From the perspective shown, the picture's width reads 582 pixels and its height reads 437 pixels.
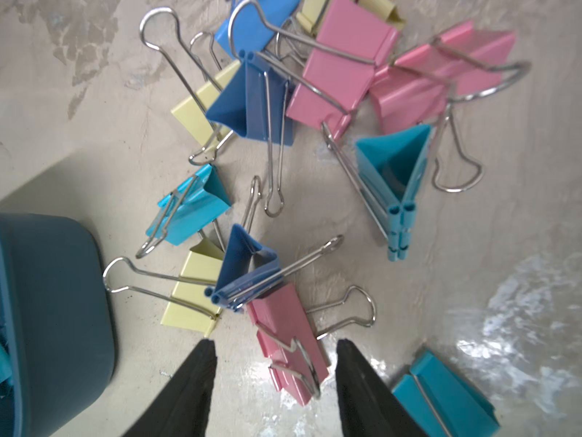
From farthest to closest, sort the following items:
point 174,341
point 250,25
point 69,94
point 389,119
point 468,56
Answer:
point 69,94 > point 174,341 > point 250,25 > point 389,119 > point 468,56

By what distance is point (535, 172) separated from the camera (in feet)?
0.384

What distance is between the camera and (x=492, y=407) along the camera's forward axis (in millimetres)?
116

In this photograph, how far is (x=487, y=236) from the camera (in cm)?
12.2

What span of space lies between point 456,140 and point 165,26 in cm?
21.4

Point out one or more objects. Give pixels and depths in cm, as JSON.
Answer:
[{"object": "pink clip", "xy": [293, 329], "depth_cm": 13.1}]

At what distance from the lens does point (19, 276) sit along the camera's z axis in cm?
13.5

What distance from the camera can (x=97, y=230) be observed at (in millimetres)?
199

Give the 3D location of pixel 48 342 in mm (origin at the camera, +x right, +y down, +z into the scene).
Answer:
(-148, 71, 140)

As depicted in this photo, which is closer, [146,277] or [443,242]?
[443,242]

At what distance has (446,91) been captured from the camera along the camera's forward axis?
110 millimetres

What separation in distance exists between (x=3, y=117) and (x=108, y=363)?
282 mm

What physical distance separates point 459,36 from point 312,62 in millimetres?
69

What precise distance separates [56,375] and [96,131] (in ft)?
0.569

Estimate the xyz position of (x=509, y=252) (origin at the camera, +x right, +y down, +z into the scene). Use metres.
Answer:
(0.099, 0.014, 0.119)

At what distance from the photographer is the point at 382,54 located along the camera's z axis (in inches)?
4.52

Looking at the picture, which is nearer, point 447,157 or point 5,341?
point 447,157

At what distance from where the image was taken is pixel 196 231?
0.537 feet
